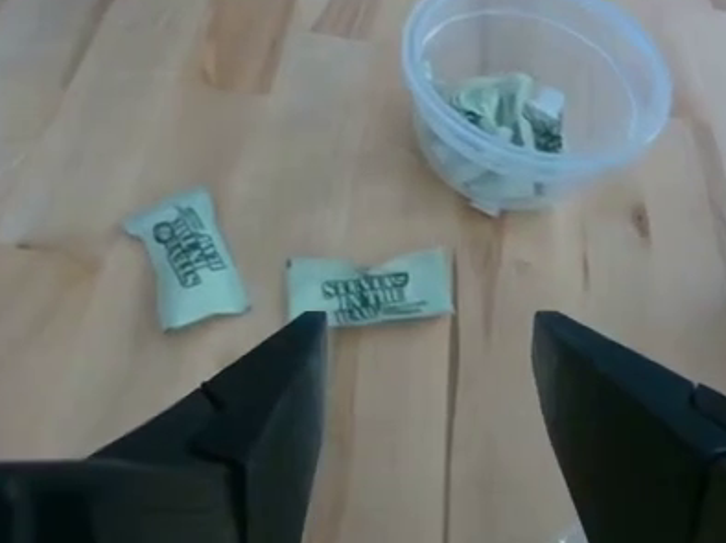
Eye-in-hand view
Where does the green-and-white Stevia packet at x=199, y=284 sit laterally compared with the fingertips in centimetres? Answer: Left by 7.7cm.
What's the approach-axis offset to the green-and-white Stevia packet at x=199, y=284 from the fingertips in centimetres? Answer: 9.8cm.
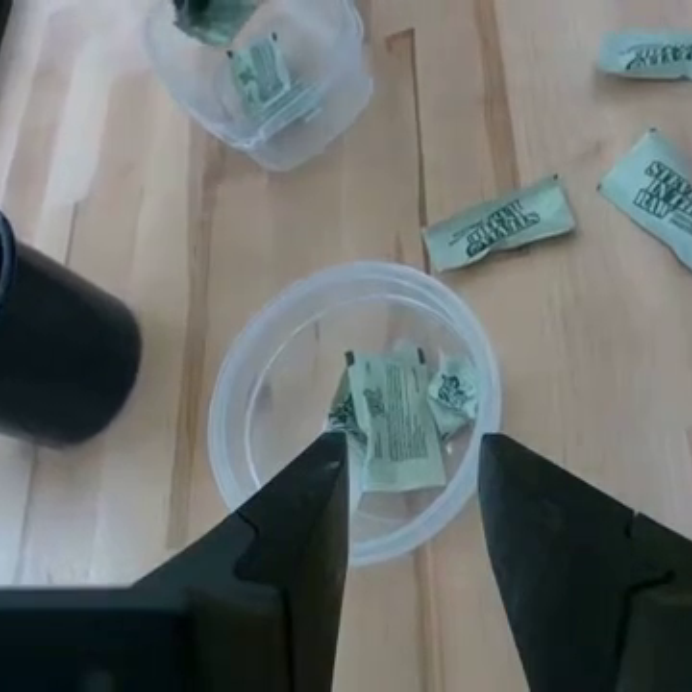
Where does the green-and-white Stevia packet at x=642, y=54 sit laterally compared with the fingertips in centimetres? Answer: Right by 11.4cm.
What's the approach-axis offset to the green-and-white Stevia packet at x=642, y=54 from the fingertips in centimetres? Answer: 20.4cm.
